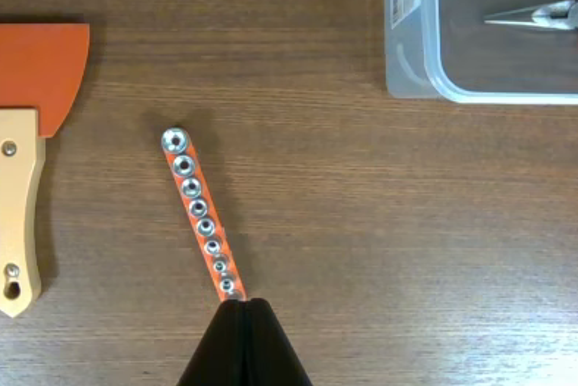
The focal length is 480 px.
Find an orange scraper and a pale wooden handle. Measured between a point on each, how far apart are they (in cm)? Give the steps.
Orange scraper: pixel (8, 65), depth: about 29.4 cm
Pale wooden handle: pixel (11, 141), depth: about 29.2 cm
Difference in the image plane: about 4.7 cm
Depth difference = 29.4 - 29.2 = 0.2 cm
Total distance = sqrt(difference in the image plane^2 + depth difference^2) = sqrt(4.7^2 + 0.2^2) = 4.7 cm
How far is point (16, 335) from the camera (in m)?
0.31
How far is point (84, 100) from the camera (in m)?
0.31
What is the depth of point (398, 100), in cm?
31.5
